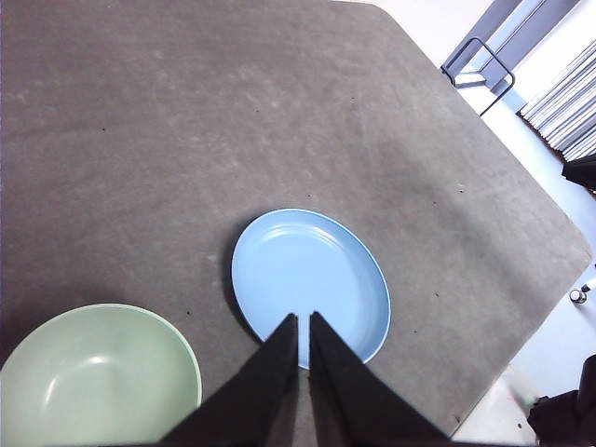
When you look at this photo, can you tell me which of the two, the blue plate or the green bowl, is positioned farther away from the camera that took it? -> The blue plate
